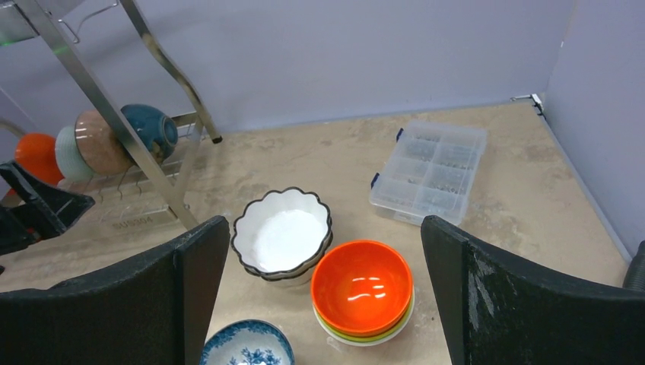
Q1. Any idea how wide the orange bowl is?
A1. 10.9 cm

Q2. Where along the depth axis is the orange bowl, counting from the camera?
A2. 39.4 cm

